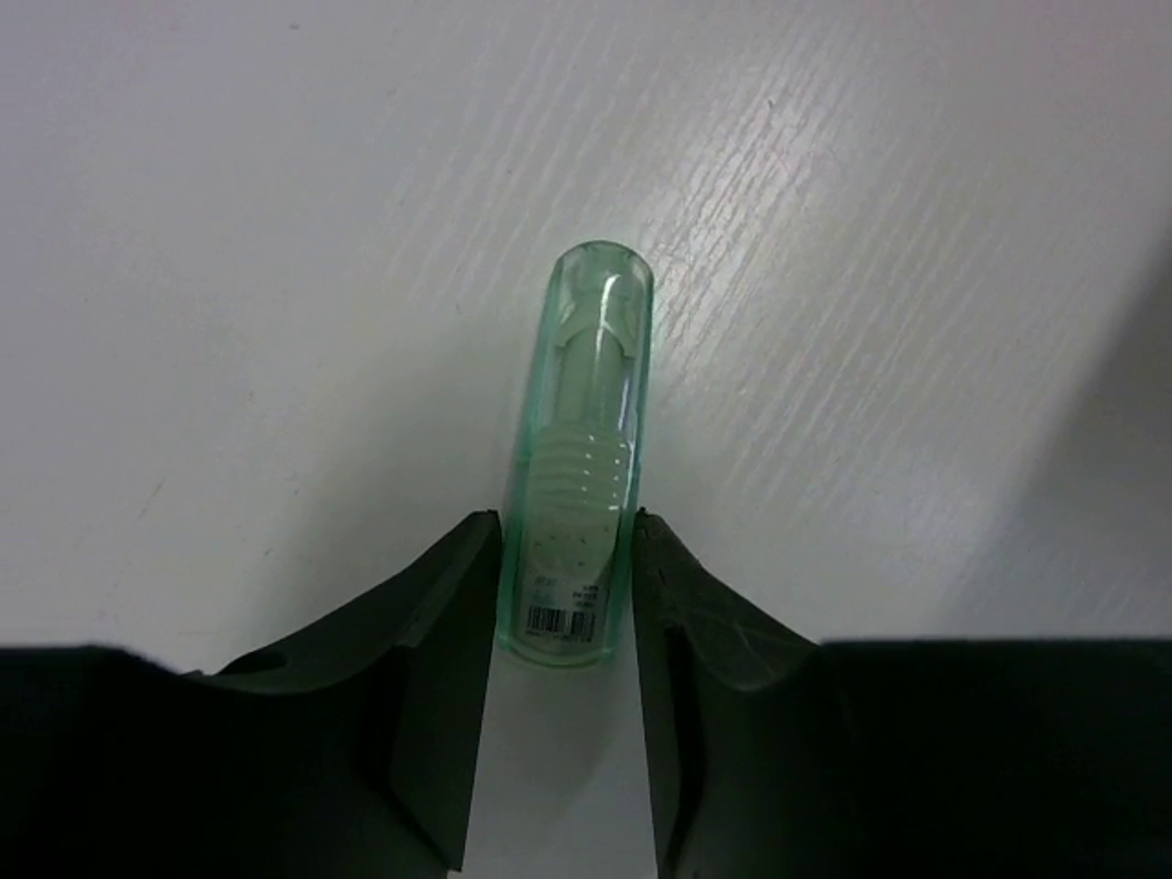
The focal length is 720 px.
### Judging by the image, how wide do you think the stubby translucent mint-green plastic marker at <575, 477> is? In inches, please. No need to be exact. Tell me briefly.
The stubby translucent mint-green plastic marker at <575, 477>: about 1 inch.

### Length of the stubby translucent mint-green plastic marker at <575, 477> (longest side)? In inches, please. No need to be exact. Tell me briefly.
Estimated 3 inches.

